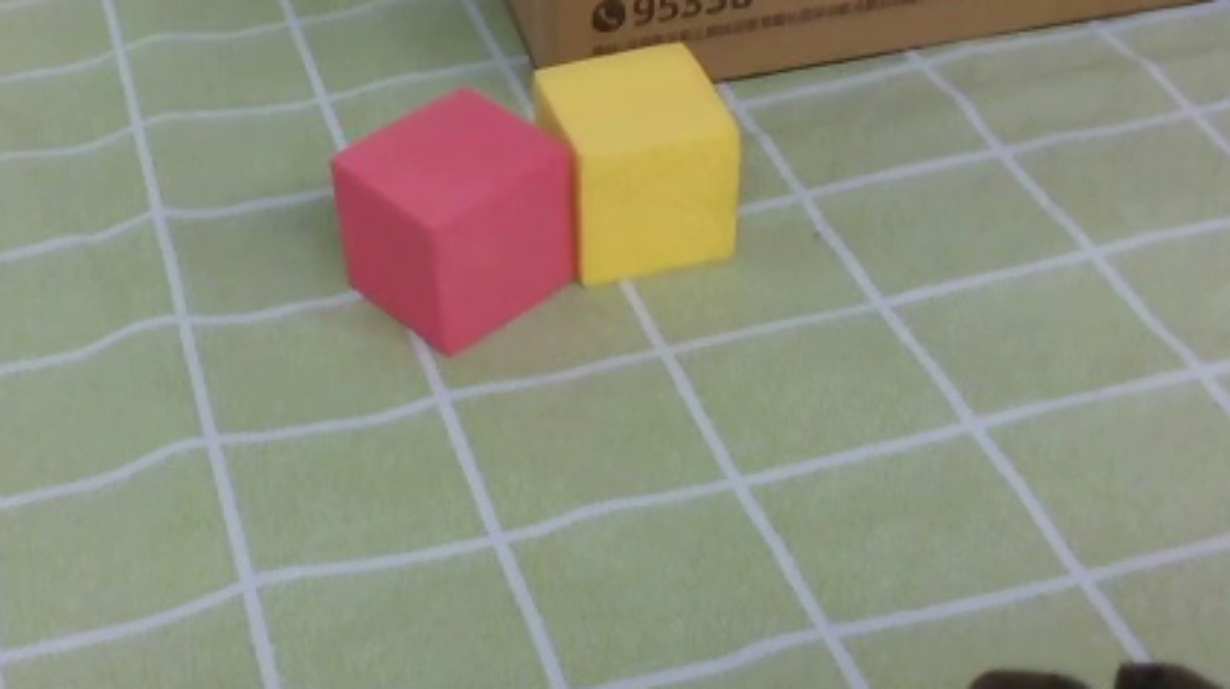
Seen from behind a backlit sign showing this photo, does the pink block near (457, 216) appear to the left or right of the yellow block near (652, 135)?
right

If you reflected this image in a mirror held along its side edge, would the reflection show the pink block near (457, 216) to the right or left of the yellow block near (652, 135)?
right

